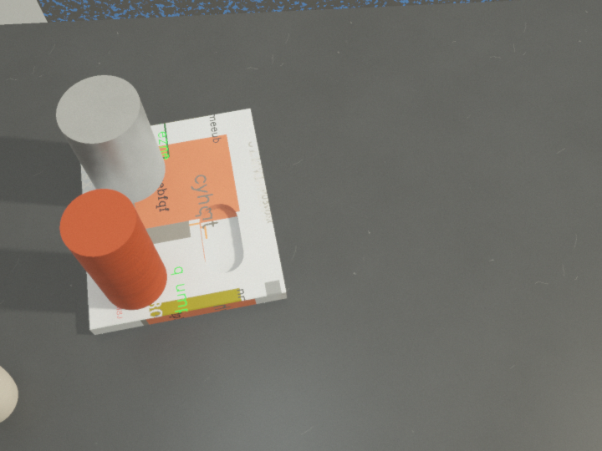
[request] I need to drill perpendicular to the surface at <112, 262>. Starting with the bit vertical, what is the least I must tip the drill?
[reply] Roughly 90 degrees
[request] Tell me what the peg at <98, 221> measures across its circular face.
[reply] Roughly 34 millimetres
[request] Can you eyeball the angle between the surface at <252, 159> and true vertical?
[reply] Roughly 90 degrees
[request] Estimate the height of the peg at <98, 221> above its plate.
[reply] Roughly 68 millimetres
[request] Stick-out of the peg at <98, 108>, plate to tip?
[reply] Roughly 62 millimetres
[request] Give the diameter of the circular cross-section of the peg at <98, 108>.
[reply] Roughly 42 millimetres
